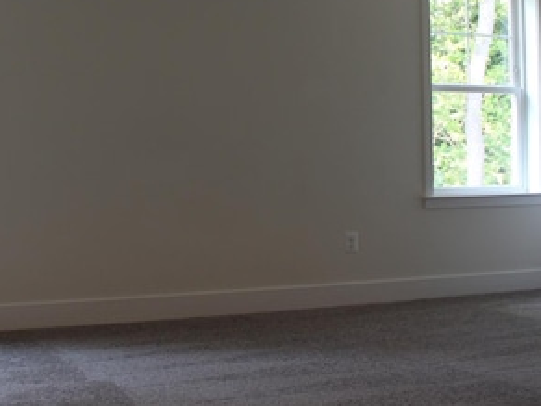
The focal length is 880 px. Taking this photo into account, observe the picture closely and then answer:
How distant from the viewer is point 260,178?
5.15 m

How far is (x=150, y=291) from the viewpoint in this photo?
4.84m

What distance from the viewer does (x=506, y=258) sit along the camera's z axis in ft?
19.9

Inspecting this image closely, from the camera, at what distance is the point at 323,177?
5.35 meters

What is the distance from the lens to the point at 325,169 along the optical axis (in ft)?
17.6

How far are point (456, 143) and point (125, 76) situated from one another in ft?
7.80

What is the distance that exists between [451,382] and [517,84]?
10.2 feet

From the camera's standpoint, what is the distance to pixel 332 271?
541 centimetres

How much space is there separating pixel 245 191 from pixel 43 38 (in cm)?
145

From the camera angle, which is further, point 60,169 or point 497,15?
point 497,15

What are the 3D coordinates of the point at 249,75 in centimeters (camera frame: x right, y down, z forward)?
(-12, -74, 509)

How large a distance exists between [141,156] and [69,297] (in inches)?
33.6

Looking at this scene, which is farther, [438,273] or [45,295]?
[438,273]

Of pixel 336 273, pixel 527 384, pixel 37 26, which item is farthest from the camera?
pixel 336 273

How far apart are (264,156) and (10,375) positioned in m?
2.12

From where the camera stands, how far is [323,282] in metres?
5.38

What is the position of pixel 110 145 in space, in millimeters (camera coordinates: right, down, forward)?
(-869, -310, 4704)

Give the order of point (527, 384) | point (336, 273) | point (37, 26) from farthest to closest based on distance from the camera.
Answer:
point (336, 273)
point (37, 26)
point (527, 384)

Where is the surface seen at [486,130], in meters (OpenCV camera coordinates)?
(1.44, -0.49, 6.11)

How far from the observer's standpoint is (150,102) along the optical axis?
480cm

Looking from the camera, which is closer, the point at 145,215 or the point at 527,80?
the point at 145,215

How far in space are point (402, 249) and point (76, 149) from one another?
2184 millimetres

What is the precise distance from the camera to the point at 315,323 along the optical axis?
484cm
